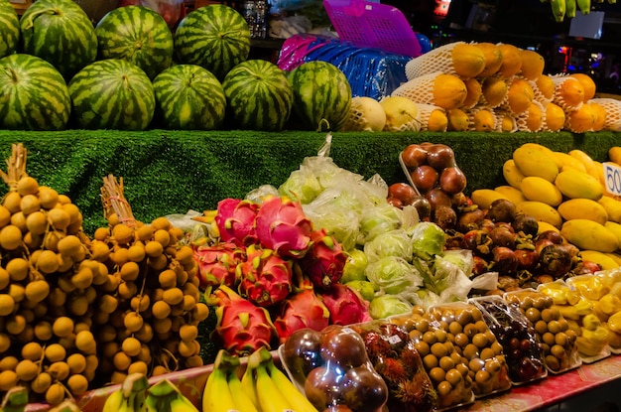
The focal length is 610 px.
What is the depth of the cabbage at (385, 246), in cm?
209.2
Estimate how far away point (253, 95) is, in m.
2.420
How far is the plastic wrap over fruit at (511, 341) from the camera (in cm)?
187.1
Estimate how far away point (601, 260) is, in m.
2.791
